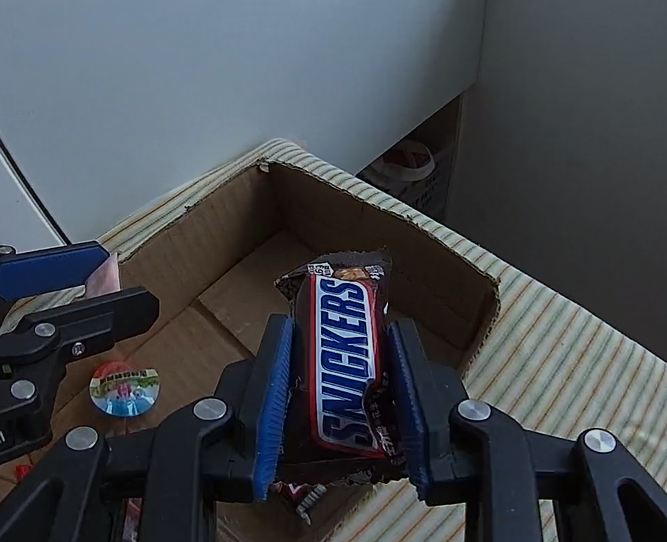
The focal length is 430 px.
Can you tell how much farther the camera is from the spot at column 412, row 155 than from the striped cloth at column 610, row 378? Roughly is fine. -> about 49cm
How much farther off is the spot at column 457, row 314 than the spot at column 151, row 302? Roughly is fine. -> about 7cm
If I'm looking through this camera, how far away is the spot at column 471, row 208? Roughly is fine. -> about 83cm
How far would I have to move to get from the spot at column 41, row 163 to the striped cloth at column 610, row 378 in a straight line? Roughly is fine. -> about 38cm
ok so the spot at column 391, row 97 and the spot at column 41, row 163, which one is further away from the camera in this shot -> the spot at column 391, row 97
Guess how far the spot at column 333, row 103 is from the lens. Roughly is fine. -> about 41cm
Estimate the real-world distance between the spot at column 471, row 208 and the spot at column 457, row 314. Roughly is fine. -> about 66cm
